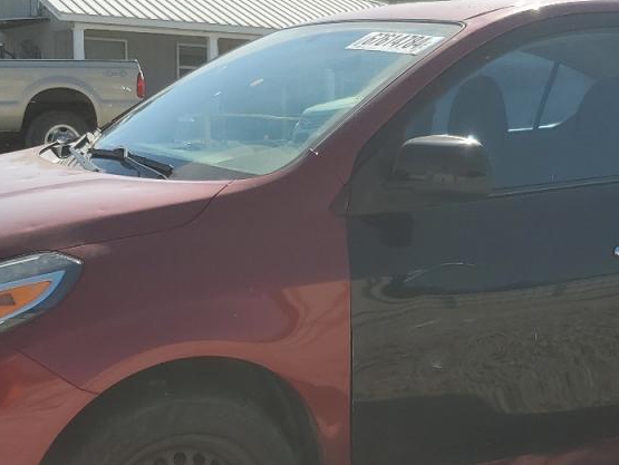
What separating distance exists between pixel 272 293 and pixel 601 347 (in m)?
1.15

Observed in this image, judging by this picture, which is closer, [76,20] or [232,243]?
[232,243]

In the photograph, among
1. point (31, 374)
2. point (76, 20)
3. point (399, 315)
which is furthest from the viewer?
point (76, 20)

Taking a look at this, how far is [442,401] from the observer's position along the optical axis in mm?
3235

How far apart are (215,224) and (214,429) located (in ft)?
1.76

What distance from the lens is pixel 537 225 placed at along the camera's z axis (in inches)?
133

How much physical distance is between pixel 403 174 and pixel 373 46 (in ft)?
2.40

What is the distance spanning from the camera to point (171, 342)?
2.81 metres

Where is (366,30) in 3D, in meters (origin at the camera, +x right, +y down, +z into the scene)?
(0.20, -0.68, 3.93)

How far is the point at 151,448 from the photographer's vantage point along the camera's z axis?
2.84 meters

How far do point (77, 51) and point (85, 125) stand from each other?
13703mm

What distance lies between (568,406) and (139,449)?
1.40 m

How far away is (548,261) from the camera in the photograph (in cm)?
337

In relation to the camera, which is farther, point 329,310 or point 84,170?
point 84,170

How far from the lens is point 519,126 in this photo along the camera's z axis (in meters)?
3.58

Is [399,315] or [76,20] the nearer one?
[399,315]

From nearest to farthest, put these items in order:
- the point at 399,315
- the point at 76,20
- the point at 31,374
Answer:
the point at 31,374 → the point at 399,315 → the point at 76,20

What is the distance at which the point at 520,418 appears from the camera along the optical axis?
133 inches

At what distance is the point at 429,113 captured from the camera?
132 inches

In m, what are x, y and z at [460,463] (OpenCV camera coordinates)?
(0.45, 0.70, 3.34)

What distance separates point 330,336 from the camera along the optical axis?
3061 millimetres

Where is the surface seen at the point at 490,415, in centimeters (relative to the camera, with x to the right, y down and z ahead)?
(54, 55, 332)

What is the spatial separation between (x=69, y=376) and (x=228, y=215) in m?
0.61
